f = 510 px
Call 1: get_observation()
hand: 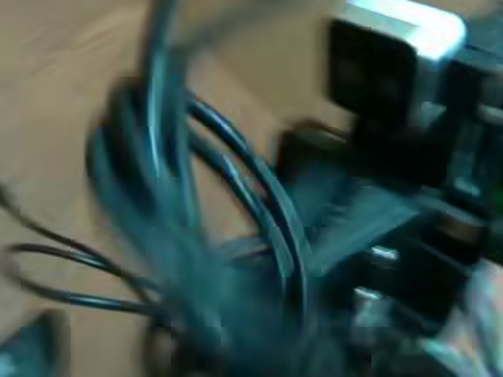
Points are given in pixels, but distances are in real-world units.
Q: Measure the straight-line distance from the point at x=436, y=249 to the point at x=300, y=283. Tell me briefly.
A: The distance is about 74 mm.
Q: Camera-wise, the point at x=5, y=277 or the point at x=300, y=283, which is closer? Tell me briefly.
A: The point at x=300, y=283, I think.
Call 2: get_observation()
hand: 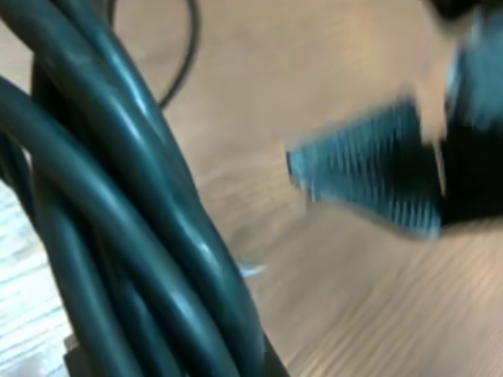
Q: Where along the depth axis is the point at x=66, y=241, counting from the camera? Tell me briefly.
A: The depth is 65 mm.
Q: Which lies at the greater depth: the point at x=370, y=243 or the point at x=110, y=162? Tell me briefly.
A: That would be the point at x=370, y=243.
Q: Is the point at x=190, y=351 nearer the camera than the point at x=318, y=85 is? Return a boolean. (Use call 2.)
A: True
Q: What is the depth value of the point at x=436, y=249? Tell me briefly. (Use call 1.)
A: 216 mm from the camera.
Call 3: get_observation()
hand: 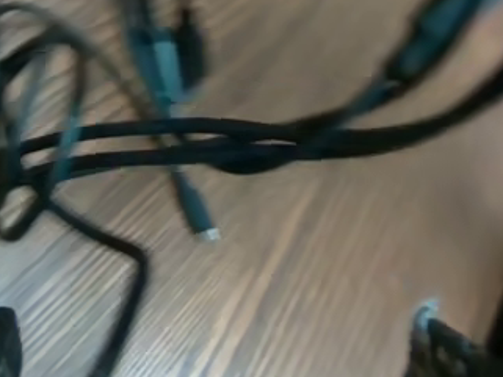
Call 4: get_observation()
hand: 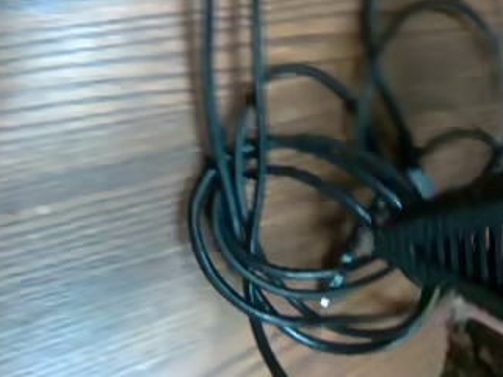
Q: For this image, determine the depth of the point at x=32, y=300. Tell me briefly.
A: Its depth is about 183 mm.
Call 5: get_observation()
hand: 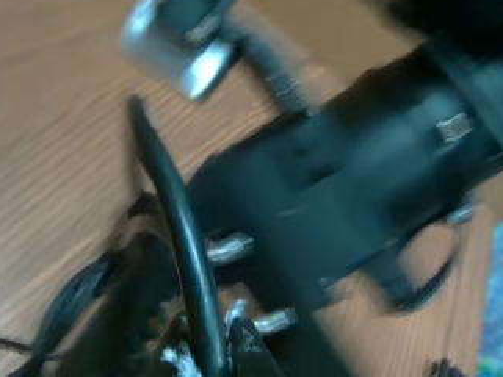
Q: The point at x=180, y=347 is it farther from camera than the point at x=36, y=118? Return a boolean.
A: False
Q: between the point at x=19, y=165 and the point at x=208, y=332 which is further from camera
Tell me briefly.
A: The farther one is the point at x=19, y=165.
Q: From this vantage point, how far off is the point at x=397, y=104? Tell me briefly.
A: The camera is 172 mm from the point at x=397, y=104.
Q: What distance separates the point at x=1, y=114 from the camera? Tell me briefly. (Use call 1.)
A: 510 mm or so.
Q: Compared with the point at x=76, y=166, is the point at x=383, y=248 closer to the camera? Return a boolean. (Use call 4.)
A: False
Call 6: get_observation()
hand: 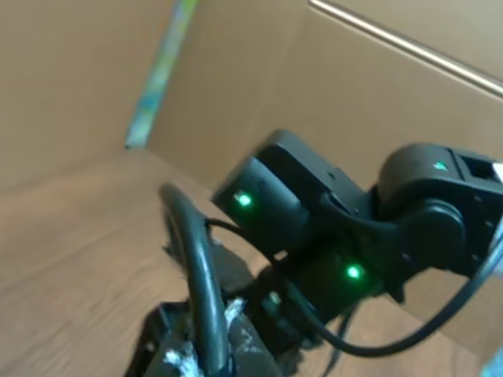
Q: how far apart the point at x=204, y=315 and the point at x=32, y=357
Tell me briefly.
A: I get 577 mm.
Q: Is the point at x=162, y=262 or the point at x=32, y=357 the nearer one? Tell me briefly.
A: It looks like the point at x=32, y=357 is nearer.
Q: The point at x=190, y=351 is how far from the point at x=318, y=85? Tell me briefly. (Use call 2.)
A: Around 497 mm, point to point.
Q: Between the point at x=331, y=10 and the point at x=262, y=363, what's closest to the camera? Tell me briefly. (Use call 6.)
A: The point at x=262, y=363 sits closer.
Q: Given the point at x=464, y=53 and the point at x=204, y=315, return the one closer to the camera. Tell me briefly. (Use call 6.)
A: The point at x=204, y=315 is nearer the lens.
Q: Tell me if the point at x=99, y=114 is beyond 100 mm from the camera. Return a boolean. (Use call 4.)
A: True
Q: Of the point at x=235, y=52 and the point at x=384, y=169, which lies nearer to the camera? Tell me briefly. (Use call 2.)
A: The point at x=384, y=169, by the look of it.
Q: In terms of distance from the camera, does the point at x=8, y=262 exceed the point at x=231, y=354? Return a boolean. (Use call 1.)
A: True
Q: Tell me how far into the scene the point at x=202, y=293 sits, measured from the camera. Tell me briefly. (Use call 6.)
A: The camera is 86 mm from the point at x=202, y=293.
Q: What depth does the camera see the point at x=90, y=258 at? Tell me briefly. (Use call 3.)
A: It's about 248 mm away.
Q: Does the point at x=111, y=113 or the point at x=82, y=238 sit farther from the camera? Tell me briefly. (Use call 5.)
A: The point at x=111, y=113 is the farther one.
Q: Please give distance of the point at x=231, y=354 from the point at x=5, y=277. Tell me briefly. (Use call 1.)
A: Around 339 mm, point to point.
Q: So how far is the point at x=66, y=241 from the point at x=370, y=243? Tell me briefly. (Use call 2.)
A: Roughly 466 mm.
